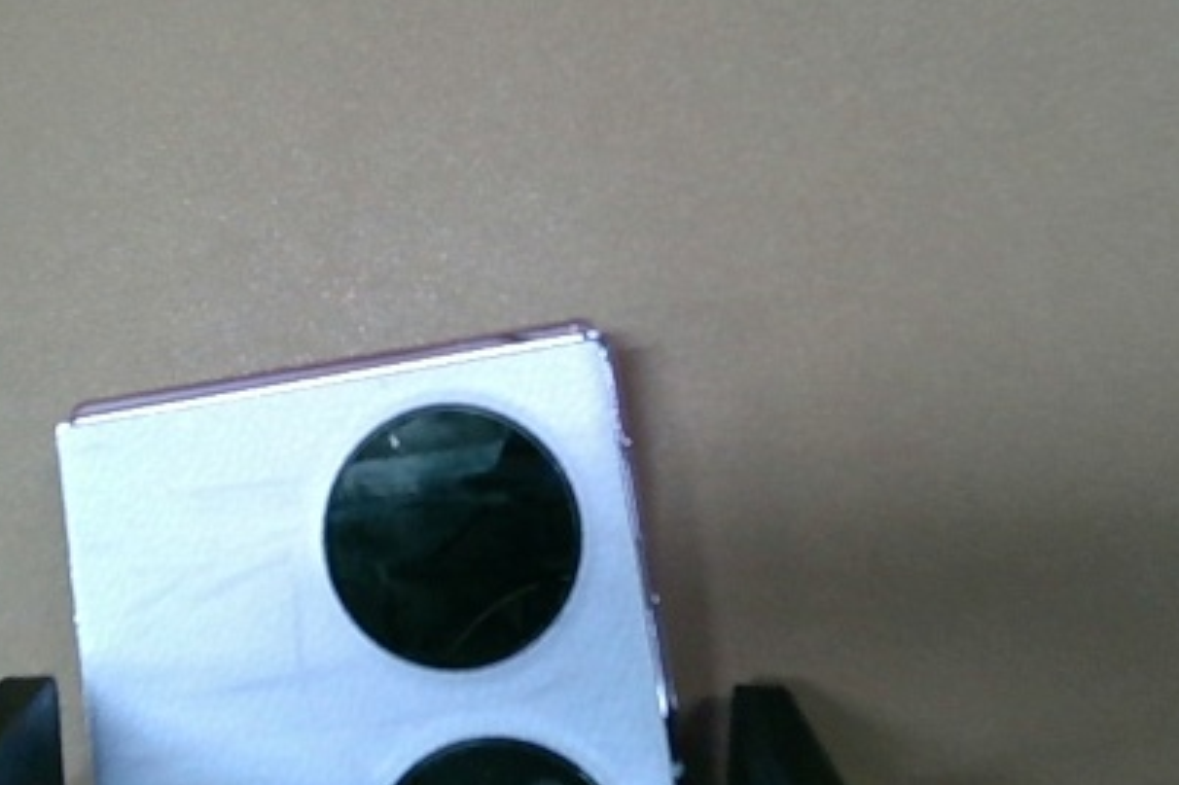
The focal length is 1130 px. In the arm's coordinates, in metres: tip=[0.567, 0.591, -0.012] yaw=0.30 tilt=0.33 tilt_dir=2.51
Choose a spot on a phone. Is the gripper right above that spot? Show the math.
Phone: at (383, 681)
Going straight down, the gripper lands at: (402, 713)
Error right in the picture ~ 0.004 m
Error up in the picture ~ 0.009 m
Picture right, in the arm's axes = (cos(yaw), sin(yaw)) = (cos(0.30), sin(0.30)) = (0.955, 0.296)
Picture up, in the arm's axes = (-sin(yaw), cos(yaw)) = (-0.296, 0.955)
Move = error right * picture right + error up * picture up = 0.004 * (0.955, 0.296) + 0.009 * (-0.296, 0.955) = (0.001, 0.010) m
New position = tip + move = (0.567, 0.591) + (0.001, 0.010) = (0.568, 0.601) m
Distance to move = sqrt(0.001**2 + 0.010**2) = 0.010 m
Lined up (within 0.02 m)? 0.010 < 0.02, so yes
